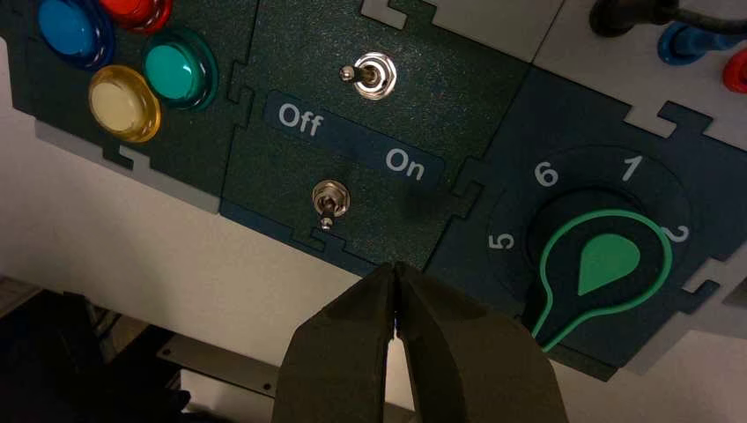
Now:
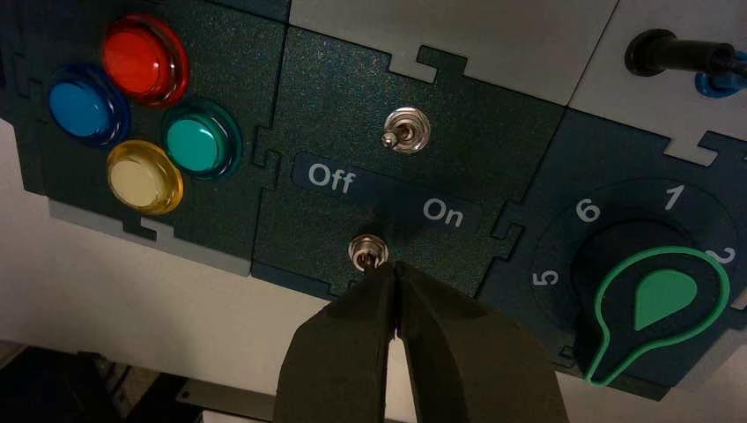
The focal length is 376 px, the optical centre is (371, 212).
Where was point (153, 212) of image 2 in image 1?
[130, 140]
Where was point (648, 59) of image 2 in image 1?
[608, 15]
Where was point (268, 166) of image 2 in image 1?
[241, 103]
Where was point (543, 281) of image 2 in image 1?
[498, 244]
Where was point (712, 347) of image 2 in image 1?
[660, 329]
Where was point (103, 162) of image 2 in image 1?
[86, 84]
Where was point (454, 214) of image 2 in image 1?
[416, 167]
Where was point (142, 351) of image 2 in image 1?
[124, 297]
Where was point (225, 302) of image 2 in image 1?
[206, 255]
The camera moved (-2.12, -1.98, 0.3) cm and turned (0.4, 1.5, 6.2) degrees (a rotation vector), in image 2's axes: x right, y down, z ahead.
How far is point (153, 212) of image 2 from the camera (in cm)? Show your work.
Same point in image 1: (130, 140)
Lens distortion: small
Without the rotation = (130, 140) rotated by (-0.4, -1.5, -6.2) degrees = (110, 169)
Parallax in x = 110 - 153 = -43 px
Pixels from centre = 110 - 371 = -261 px
Depth = (focal length * move right - pixels from centre * move ahead) / parallax = (376 * (-2.12) - (-261) * 0.3) / (-43) = (-797.12 - (-78.3)) / (-43) = -718.82 / (-43) = 16.7 cm
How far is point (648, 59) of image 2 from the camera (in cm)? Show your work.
Same point in image 1: (608, 15)
Lens distortion: small
Without the rotation = (608, 15) rotated by (-0.4, -1.5, -6.2) degrees = (572, -2)
Parallax in x = 572 - 648 = -76 px
Pixels from centre = 572 - 371 = 201 px
Depth = (focal length * move right - pixels from centre * move ahead) / parallax = (376 * (-2.12) - 201 * 0.3) / (-76) = (-797.12 - 60.3) / (-76) = -857.42 / (-76) = 11.3 cm
